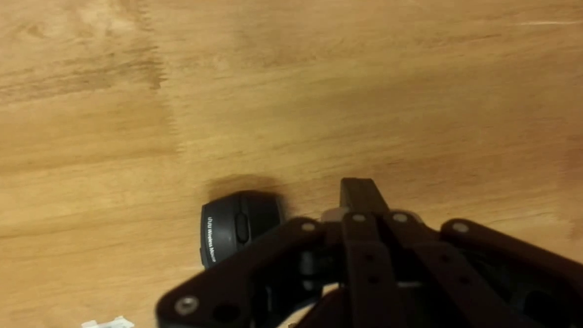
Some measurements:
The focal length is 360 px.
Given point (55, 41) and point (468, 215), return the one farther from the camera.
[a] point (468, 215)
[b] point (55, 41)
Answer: [a] point (468, 215)
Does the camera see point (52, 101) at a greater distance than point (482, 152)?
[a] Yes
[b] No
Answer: [b] No
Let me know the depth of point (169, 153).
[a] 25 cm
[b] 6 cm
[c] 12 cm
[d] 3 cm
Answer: [a] 25 cm
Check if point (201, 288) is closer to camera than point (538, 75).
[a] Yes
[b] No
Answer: [a] Yes
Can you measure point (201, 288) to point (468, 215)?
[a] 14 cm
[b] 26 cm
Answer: [b] 26 cm
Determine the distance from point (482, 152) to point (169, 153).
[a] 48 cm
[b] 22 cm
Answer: [b] 22 cm
